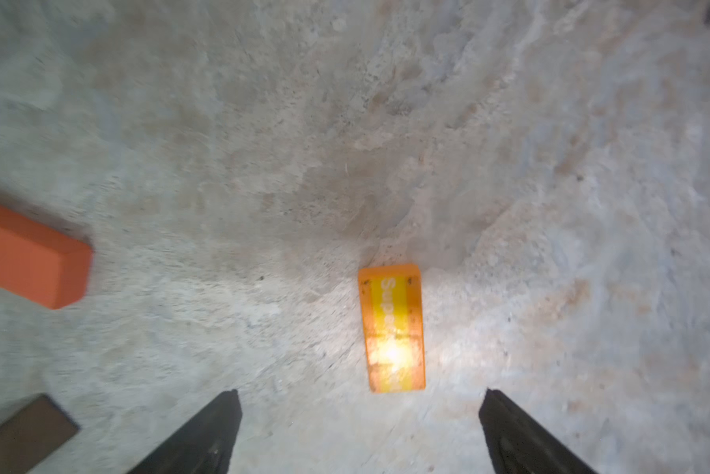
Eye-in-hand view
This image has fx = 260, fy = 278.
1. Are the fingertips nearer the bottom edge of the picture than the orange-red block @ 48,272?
Yes.
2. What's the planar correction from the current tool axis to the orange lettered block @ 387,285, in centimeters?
Move 1.3 centimeters right and 2.1 centimeters up.
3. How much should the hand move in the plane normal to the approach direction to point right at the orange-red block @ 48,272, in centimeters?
It's 14.4 centimeters left and 2.5 centimeters up.
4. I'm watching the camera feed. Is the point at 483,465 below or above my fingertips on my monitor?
The point at 483,465 appears below the fingertips in the photo.
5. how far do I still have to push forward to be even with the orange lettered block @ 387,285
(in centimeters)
Estimated 3.9 centimeters.
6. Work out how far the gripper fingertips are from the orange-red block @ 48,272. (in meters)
Close to 0.154 meters.
